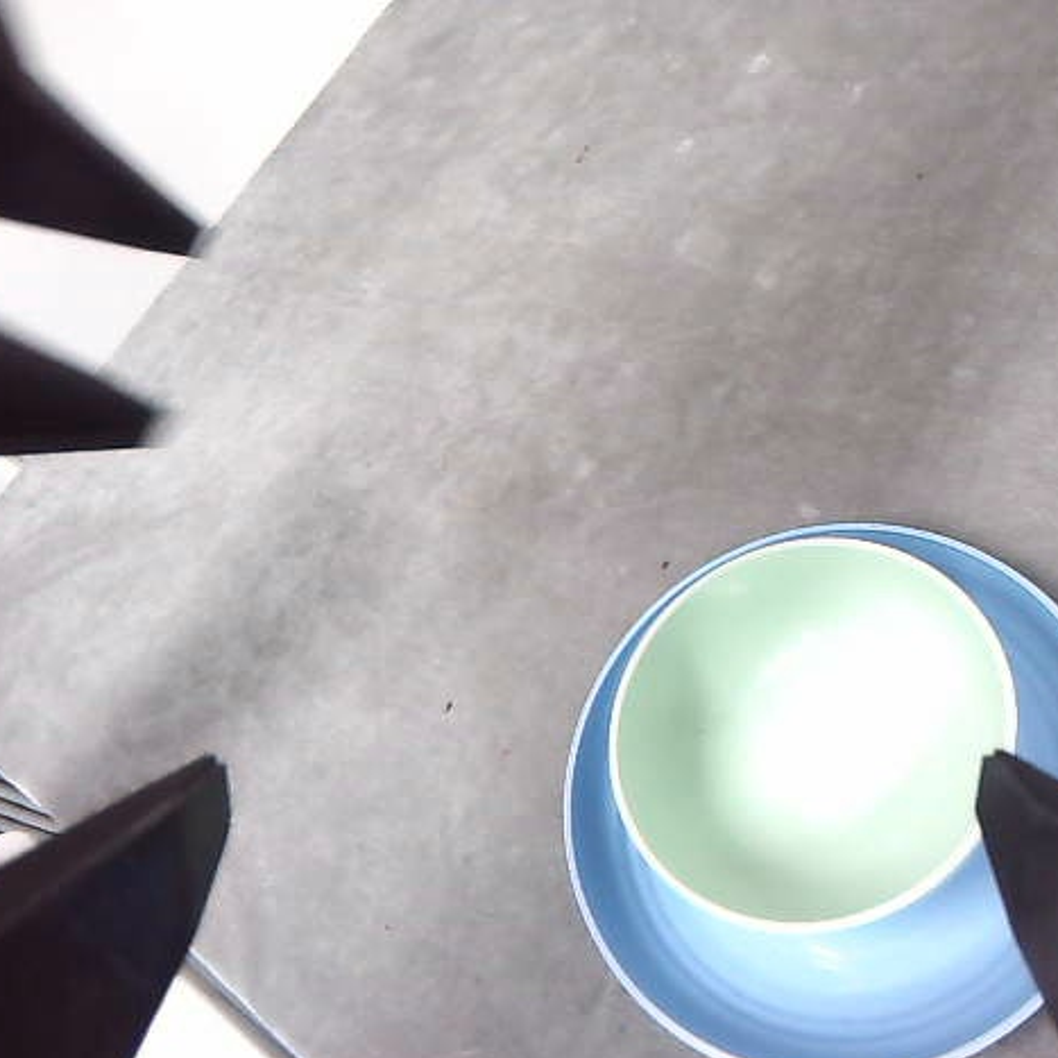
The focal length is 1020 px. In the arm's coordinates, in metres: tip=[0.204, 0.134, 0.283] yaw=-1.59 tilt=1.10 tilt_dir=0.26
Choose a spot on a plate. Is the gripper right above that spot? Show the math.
Plate: pixel (855, 1018)
Spot straight below the gripper: below the image
Error right in the image ≈ -0.040 m
Error up in the image ≈ 0.028 m
Image right, in the arm's axes = (cos(yaw), sin(yaw)) = (cos(-1.59), sin(-1.59)) = (-0.019, -1.000)
Image up, in the arm's axes = (-sin(yaw), cos(yaw)) = (1.000, -0.019)
Move = error right × image right + error up × image up = -0.040 × (-0.019, -1.000) + 0.028 × (1.000, -0.019) = (0.029, 0.039) m
Goal = tip + move = (0.204, 0.134) + (0.029, 0.039) = (0.233, 0.173) m
Length of the move = √(0.029² + 0.039²) = 0.049 m
Lined up (within 0.02 m)? 0.049 ≥ 0.02, so no
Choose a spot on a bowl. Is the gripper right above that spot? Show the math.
Bowl: pixel (814, 730)
Spot straight below the gripper: below the image
Error right in the image ≈ -0.039 m
Error up in the image ≈ 0.128 m
Image right, in the arm's axes = (cos(yaw), sin(yaw)) = (cos(-1.59), sin(-1.59)) = (-0.019, -1.000)
Image up, in the arm's axes = (-sin(yaw), cos(yaw)) = (1.000, -0.019)
Move = error right × image right + error up × image up = -0.039 × (-0.019, -1.000) + 0.128 × (1.000, -0.019) = (0.129, 0.037) m
Goal = tip + move = (0.204, 0.134) + (0.129, 0.037) = (0.333, 0.171) m
Length of the move = √(0.129² + 0.037²) = 0.134 m
Lined up (within 0.02 m)? 0.134 ≥ 0.02, so no
